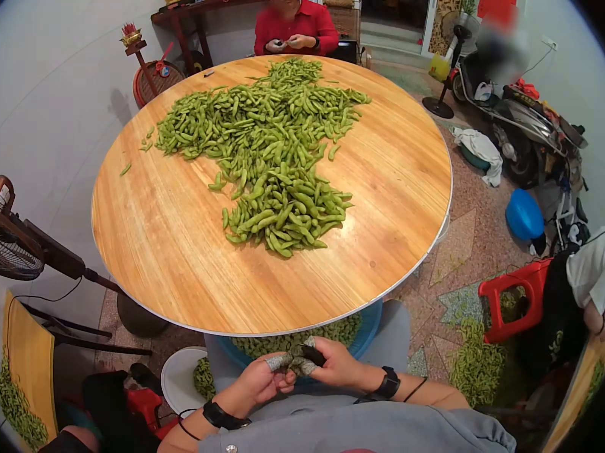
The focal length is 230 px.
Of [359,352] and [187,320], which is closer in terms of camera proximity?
[187,320]

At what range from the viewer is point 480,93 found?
1.545 metres

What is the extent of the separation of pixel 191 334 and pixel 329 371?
1034 millimetres

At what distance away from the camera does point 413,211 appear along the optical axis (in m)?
0.463

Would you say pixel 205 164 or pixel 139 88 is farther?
pixel 139 88

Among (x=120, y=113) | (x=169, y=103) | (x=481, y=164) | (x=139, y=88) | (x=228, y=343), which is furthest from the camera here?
(x=481, y=164)

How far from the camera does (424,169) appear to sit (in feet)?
1.703

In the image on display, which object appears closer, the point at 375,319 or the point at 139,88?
the point at 375,319

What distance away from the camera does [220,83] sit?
2.497 feet

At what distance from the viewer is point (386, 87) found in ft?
2.380

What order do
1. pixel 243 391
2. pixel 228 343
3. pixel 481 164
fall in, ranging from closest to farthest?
pixel 243 391
pixel 228 343
pixel 481 164

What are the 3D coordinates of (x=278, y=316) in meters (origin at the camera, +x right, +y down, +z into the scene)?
(-0.038, 0.151, 0.366)

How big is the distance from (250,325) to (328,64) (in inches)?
39.66

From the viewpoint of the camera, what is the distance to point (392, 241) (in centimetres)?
43.2

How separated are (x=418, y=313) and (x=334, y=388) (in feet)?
2.982

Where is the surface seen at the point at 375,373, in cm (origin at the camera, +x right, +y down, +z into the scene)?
(12.5, 24.5, 31.5)

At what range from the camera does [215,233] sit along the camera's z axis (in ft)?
1.442

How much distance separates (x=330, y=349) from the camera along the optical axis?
0.325 meters

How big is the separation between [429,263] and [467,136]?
3.885ft

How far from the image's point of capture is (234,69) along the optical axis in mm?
835

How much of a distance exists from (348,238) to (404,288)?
0.909 metres

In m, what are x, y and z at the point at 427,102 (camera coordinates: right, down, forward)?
(1.509, -1.438, 2.168)

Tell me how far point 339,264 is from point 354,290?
0.176 feet
